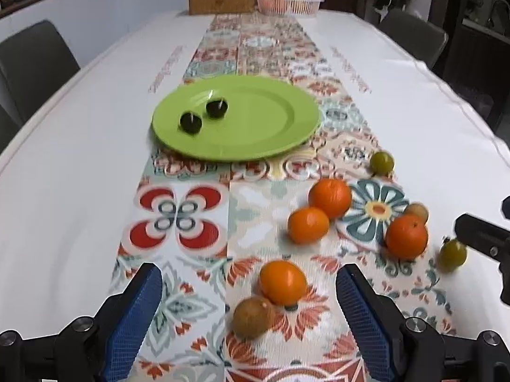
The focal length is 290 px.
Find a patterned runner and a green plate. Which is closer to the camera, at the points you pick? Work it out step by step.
Patterned runner: pixel (182, 221), depth ≈ 26.2 cm
Green plate: pixel (252, 136), depth ≈ 34.6 cm
Comparison: 26.2 < 34.6
Closer to the camera: patterned runner
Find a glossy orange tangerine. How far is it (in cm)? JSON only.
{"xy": [283, 282], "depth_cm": 19.3}
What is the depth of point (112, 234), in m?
0.25
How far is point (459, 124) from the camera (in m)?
0.41
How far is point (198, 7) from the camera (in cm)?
92.5
